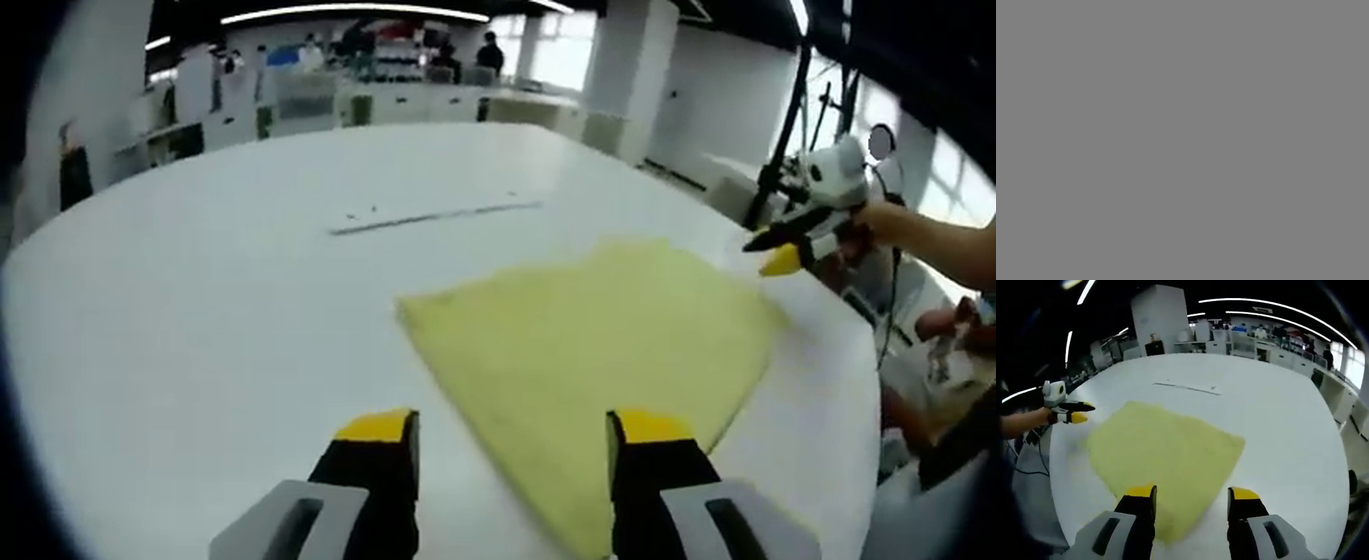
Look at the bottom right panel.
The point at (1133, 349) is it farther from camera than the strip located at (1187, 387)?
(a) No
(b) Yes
b
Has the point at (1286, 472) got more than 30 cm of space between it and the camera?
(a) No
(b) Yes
a
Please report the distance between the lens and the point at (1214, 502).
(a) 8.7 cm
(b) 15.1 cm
b
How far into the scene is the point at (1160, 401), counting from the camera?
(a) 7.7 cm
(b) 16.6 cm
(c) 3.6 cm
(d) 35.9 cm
d
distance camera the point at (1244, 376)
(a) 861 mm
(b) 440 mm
b
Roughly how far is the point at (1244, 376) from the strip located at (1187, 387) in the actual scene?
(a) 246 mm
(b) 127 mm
a
